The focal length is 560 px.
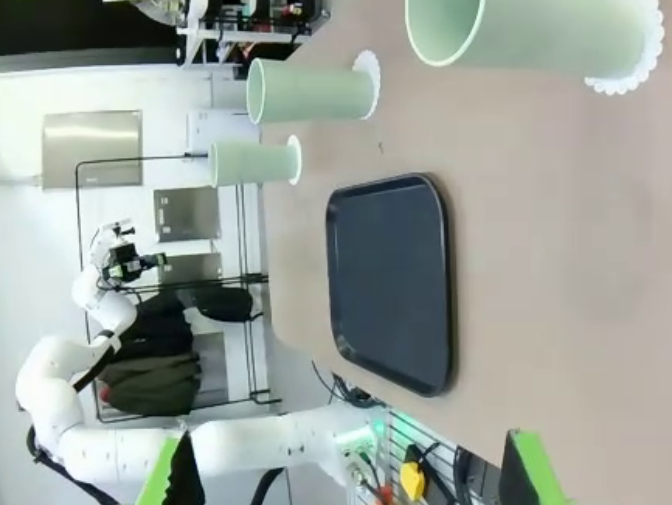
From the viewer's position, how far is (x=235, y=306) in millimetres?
4281

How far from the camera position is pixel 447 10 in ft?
1.180

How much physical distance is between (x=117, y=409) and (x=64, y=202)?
5.551ft

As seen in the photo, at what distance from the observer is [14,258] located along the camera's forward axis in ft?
13.316

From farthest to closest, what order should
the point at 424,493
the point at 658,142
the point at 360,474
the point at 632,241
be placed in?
the point at 360,474
the point at 424,493
the point at 632,241
the point at 658,142

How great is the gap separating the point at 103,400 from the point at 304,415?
11.408 feet

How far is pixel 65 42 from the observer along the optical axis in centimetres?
428.5

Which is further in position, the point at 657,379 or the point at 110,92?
the point at 110,92

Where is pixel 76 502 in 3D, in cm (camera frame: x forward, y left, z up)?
(387.6, 208.6, -197.1)

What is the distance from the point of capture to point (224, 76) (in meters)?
4.518

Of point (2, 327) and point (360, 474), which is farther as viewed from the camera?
point (2, 327)

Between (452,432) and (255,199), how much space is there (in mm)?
4076

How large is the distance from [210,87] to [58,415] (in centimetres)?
391.7

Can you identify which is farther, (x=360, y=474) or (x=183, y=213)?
(x=183, y=213)

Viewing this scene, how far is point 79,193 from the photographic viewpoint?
4195 millimetres

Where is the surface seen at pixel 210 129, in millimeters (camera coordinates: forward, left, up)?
(4340, 993, 980)

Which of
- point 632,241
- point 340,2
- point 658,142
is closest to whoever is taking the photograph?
point 658,142

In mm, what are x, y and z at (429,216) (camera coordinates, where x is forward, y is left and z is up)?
(643, -107, 42)

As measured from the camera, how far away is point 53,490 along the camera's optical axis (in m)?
4.131

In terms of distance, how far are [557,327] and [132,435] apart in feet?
2.831

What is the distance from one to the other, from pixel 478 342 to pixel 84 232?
13.929ft

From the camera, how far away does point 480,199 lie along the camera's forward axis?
1.812 ft

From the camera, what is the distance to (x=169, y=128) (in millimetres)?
4395
